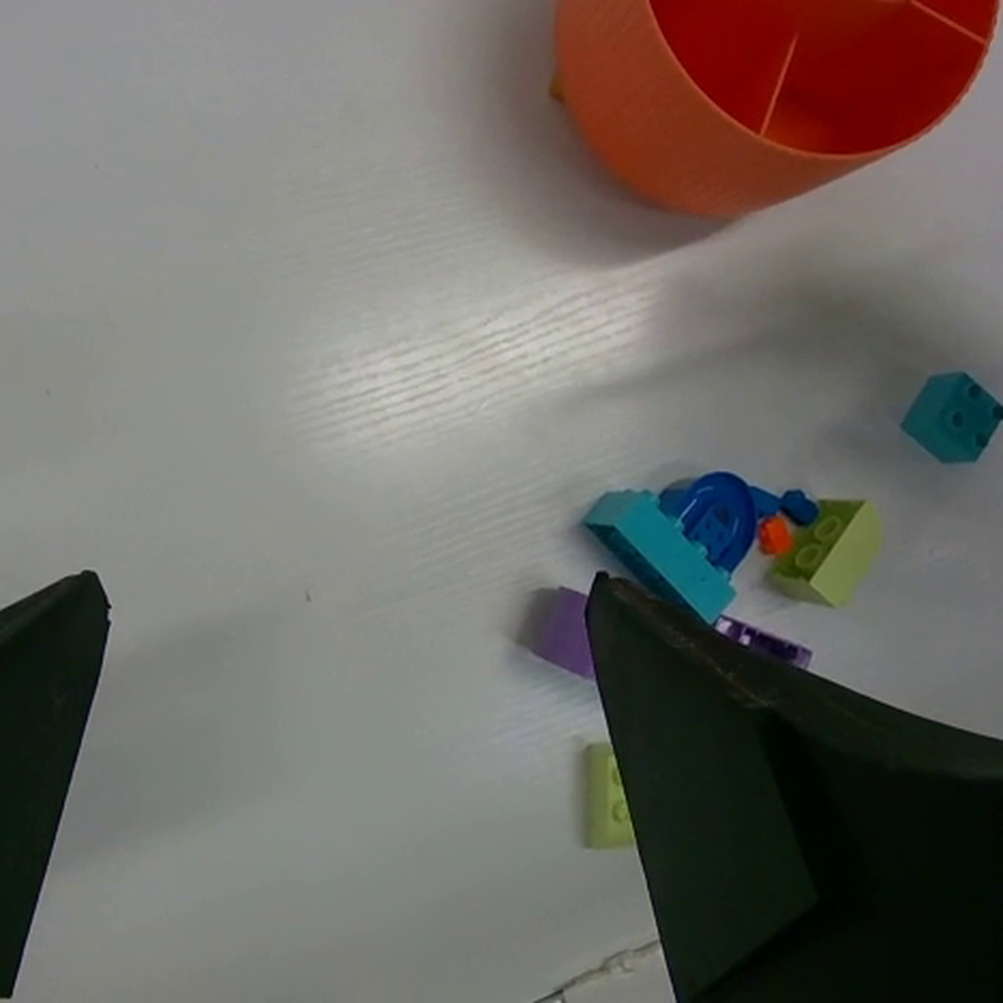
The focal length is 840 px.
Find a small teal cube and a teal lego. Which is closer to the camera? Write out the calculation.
Small teal cube: pixel (956, 414), depth ~ 39.6 cm
Teal lego: pixel (646, 541), depth ~ 35.2 cm
Depths: 35.2 < 39.6
Closer: teal lego
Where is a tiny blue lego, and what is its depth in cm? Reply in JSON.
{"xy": [798, 504], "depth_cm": 39.3}
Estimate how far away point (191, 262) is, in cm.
34.5
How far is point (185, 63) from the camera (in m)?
0.34
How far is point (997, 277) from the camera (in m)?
0.42
